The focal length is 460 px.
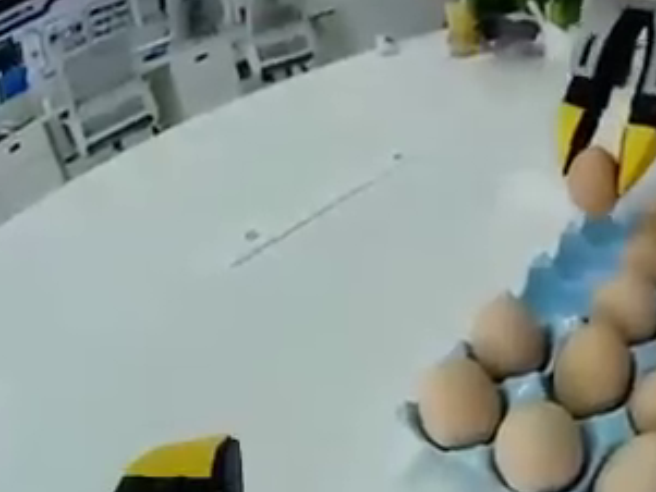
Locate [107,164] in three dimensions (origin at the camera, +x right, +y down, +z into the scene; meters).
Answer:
(-0.452, -0.150, 0.847)

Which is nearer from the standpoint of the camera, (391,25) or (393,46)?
(393,46)

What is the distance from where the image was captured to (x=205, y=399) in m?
0.301

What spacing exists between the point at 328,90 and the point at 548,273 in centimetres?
69.8

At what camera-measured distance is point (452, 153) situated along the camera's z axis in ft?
1.683

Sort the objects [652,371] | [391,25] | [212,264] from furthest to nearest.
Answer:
1. [391,25]
2. [212,264]
3. [652,371]

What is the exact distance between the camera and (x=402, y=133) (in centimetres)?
60.0

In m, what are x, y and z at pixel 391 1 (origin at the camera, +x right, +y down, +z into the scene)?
(0.365, -1.753, 2.990)

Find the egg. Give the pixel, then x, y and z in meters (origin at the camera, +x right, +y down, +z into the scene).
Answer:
(593, 183), at (0.166, -0.039, 0.255)

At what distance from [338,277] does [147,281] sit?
21.0 centimetres

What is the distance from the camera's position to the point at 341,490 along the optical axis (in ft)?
0.727

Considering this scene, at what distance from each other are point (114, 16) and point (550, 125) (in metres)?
5.387

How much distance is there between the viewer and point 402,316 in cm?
31.9

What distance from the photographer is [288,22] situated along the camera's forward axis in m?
2.675

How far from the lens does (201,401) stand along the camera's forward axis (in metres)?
0.301

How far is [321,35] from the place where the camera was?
2905 millimetres

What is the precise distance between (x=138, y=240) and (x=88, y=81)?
2100mm

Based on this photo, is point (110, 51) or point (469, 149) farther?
point (110, 51)
